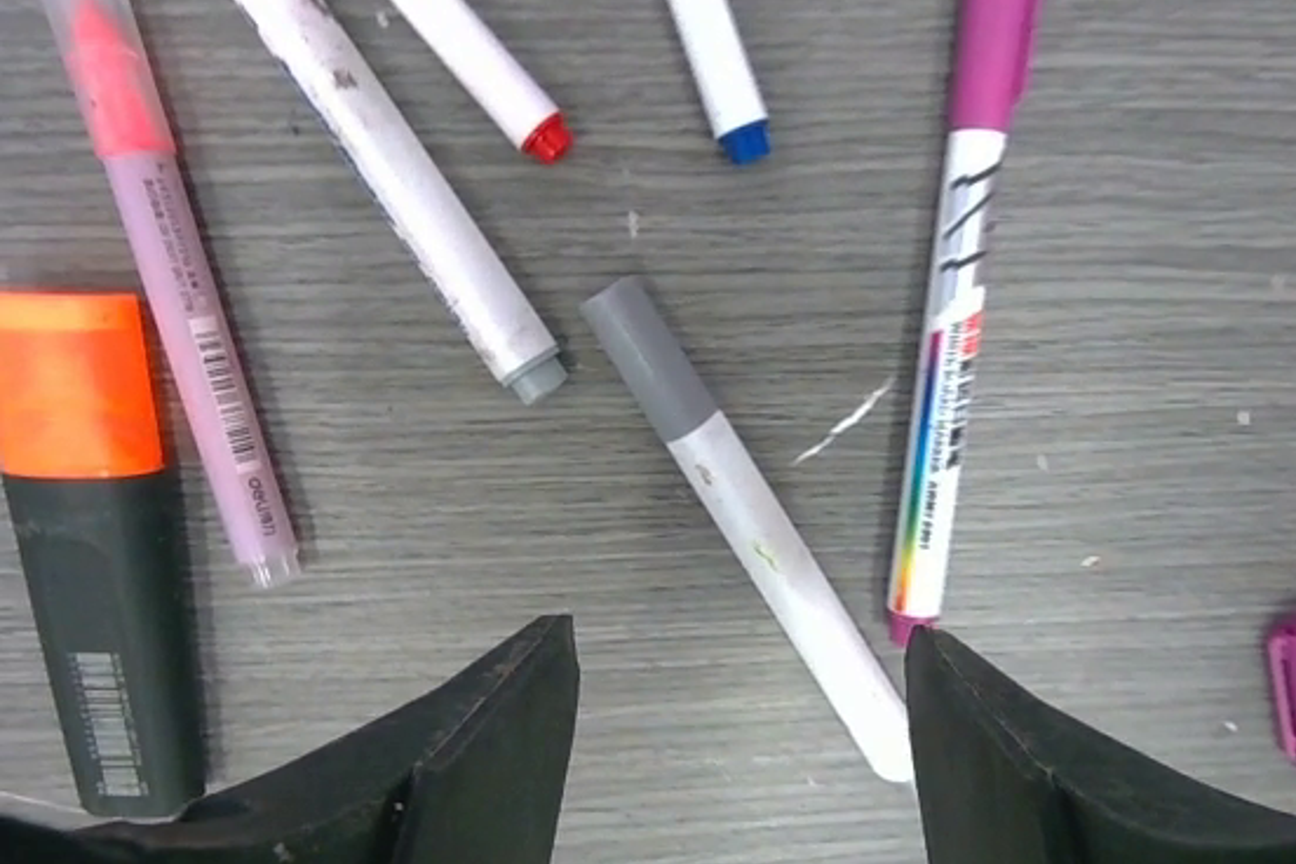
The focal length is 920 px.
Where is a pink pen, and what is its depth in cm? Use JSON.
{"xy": [153, 231], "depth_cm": 15.9}
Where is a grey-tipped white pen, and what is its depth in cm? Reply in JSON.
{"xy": [717, 466], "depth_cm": 17.8}
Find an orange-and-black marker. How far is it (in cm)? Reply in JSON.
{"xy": [90, 489], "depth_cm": 16.6}
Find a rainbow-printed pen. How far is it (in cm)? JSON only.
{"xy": [999, 1], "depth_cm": 15.8}
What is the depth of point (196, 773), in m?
0.192
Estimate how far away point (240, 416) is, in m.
0.170
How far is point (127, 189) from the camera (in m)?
0.157
